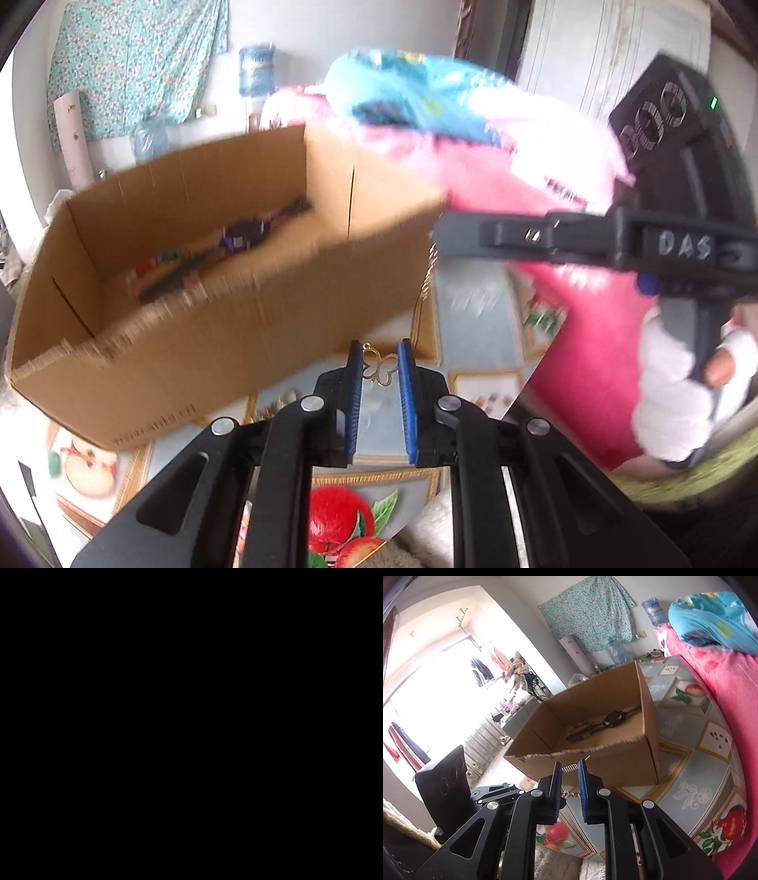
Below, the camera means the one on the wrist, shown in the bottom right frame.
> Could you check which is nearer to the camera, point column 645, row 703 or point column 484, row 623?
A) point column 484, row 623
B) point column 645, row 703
B
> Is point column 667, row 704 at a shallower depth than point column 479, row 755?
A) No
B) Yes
B
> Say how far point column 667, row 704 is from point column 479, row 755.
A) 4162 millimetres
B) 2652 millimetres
B
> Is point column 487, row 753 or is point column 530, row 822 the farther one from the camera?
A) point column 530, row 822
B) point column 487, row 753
B
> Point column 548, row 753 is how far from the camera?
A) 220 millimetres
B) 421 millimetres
B
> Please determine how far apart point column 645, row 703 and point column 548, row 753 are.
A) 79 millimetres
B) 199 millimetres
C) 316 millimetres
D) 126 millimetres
C
